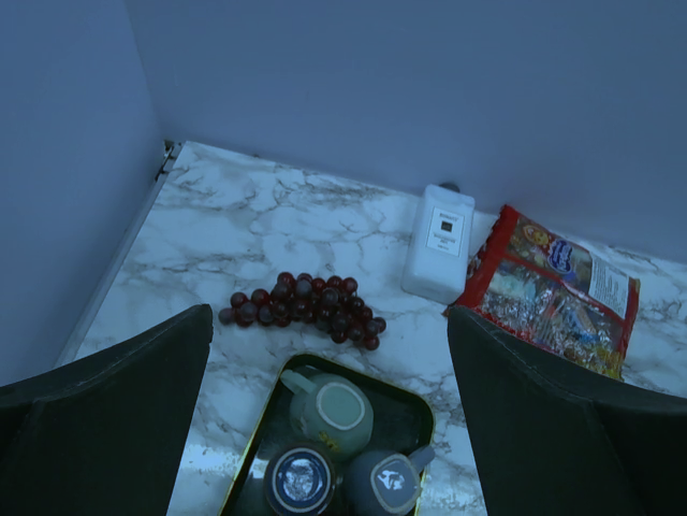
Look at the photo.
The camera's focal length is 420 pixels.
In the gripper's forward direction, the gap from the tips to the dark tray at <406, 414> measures 3.7 inches.
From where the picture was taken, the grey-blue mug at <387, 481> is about 14.3 inches away.
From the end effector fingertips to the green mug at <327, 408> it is 11.4 inches.
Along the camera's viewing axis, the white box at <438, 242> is 21.9 inches out.
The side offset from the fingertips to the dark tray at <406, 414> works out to 3.0 inches to the right.
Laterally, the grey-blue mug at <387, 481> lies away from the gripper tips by 1.6 inches to the right.
